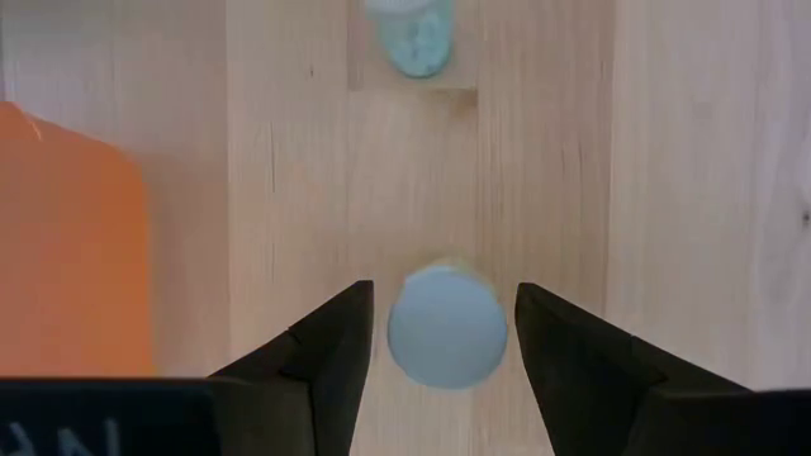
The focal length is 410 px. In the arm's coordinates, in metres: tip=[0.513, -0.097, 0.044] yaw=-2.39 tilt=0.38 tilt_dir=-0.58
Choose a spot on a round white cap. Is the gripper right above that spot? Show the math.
Round white cap: pixel (446, 324)
Where the gripper would land: (446, 303)
Offset right in the image ≈ 0.001 m
Offset up in the image ≈ -0.002 m
Image right, in the arm's axes = (cos(yaw), sin(yaw)) = (cos(-2.39), sin(-2.39)) = (-0.731, -0.683)
Image up, in the arm's axes = (-sin(yaw), cos(yaw)) = (0.683, -0.731)
Move = offset right × image right + offset up × image up = 0.001 × (-0.731, -0.683) + (-0.002) × (0.683, -0.731) = (-0.002, 0.001) m
New position = tip + move = (0.513, -0.097) + (-0.002, 0.001) = (0.511, -0.096) m
Length of the move = √((-0.002)² + 0.001²) = 0.002 m
Lined up (within 0.02 m)? 0.002 < 0.02, so yes
